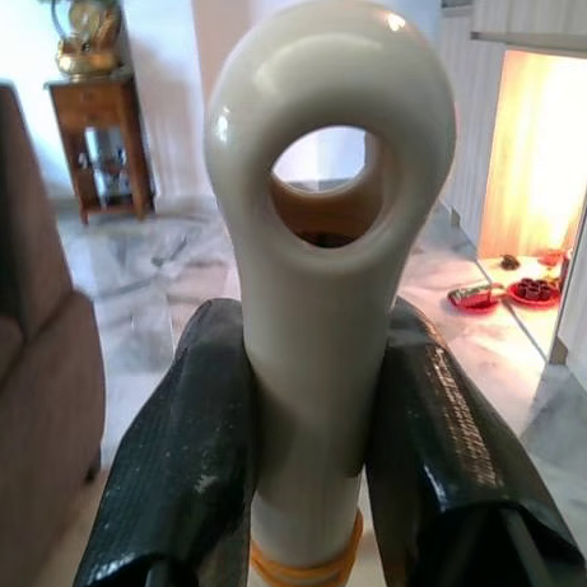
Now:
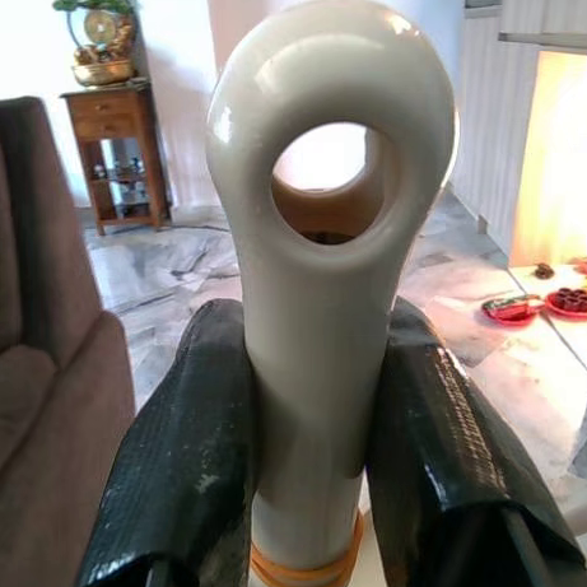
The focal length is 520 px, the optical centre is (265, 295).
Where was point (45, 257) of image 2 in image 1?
[14, 233]
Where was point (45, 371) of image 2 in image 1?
[12, 338]
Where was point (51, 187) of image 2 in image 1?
[21, 168]
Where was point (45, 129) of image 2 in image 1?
[15, 112]
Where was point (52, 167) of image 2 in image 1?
[22, 149]
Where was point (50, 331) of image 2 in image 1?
[18, 303]
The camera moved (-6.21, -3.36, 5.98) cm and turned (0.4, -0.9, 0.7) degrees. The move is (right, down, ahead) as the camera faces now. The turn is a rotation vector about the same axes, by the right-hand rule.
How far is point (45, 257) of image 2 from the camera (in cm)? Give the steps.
Match in image 1: (14, 233)
Lens distortion: small
Corrected for the turn = (14, 233) rotated by (-0.4, 0.9, -0.7) degrees = (23, 240)
Shift in x = 23 − 45 = -22 px
Pixels from centre = 23 − 265 = -242 px
Depth = (focal length × move right − pixels from centre × move ahead) ÷ shift = (520 × (-6.21) − (-242) × 5.98) ÷ (-22) = (-3229.2 − (-1447.16)) ÷ (-22) = -1782.04 ÷ (-22) = 81.0 cm
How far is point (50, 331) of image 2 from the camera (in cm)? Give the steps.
Match in image 1: (18, 303)
Lens distortion: small
Corrected for the turn = (18, 303) rotated by (-0.4, 0.9, -0.7) degrees = (28, 310)
Shift in x = 28 − 50 = -22 px
Pixels from centre = 28 − 265 = -237 px
Depth = (focal length × move right − pixels from centre × move ahead) ÷ shift = (520 × (-6.21) − (-237) × 5.98) ÷ (-22) = (-3229.2 − (-1417.26)) ÷ (-22) = -1811.94 ÷ (-22) = 82.4 cm
